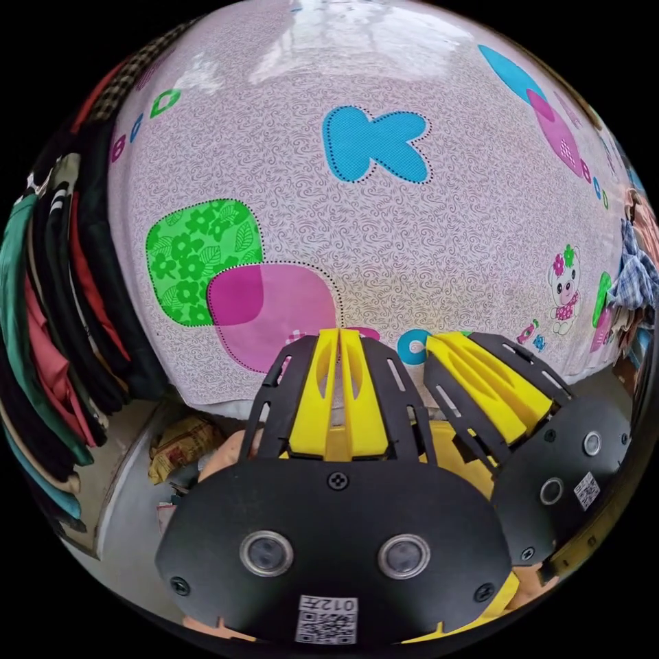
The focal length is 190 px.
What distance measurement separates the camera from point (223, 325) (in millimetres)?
223

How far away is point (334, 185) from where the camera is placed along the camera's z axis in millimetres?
147

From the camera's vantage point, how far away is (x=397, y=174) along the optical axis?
5.43 inches

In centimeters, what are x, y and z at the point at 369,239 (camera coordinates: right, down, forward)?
(3.6, -9.4, 17.1)

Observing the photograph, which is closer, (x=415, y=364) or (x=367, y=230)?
(x=367, y=230)

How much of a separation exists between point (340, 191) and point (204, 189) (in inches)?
5.76

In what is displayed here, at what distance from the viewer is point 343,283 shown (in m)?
0.192

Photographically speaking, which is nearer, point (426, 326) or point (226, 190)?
point (226, 190)

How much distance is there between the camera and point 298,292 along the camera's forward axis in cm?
19.9

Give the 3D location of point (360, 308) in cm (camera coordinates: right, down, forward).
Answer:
(3.0, -3.0, 20.6)

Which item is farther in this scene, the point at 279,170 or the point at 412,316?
the point at 412,316

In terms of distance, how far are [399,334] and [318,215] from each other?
0.513 feet

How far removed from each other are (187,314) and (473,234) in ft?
1.168

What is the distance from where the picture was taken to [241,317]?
0.217 m

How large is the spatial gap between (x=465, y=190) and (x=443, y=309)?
13.6cm

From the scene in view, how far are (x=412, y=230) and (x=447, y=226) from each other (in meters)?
0.040

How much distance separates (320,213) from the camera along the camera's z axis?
0.527 feet

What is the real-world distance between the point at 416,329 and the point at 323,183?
7.24 inches

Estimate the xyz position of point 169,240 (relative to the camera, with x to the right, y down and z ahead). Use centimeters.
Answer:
(-19.2, -11.2, 16.1)

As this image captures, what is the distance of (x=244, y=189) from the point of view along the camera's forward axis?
0.484 feet

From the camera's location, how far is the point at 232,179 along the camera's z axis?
0.141 meters
